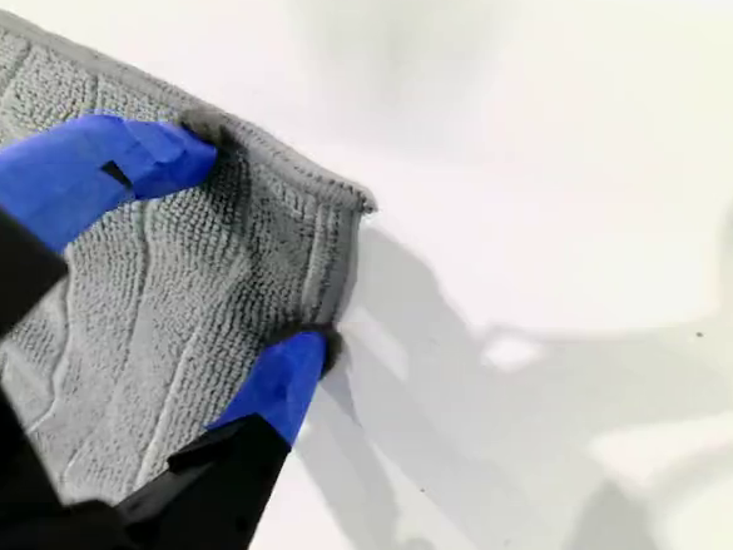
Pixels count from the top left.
<question>What margin of depth does the point at <550, 533> have over the point at <554, 19>? A rough figure will do.</question>
<answer>About 0.03 m</answer>
<question>how far the point at <604, 211> from the point at <496, 144>
A rough figure will do.</question>
<answer>About 0.02 m</answer>
<question>what is distance of the point at <541, 171> to the camera
A rough figure will do.</question>
<answer>About 0.10 m</answer>
<question>dist the point at <550, 533> to the point at <554, 19>? A rough figure will do.</question>
<answer>About 0.10 m</answer>
<question>What's the camera's distance to the point at <604, 211>? A rough figure will do.</question>
<answer>About 0.10 m</answer>
<question>Give me the range from the camera to the point at <436, 45>. A rough figure will do.</question>
<answer>About 0.10 m</answer>
<question>How much distance separates the camera from the point at <496, 144>? A rough figure will do.</question>
<answer>About 0.10 m</answer>
<question>How much distance separates the camera from the point at <466, 44>? A rough figure will do.</question>
<answer>About 0.10 m</answer>
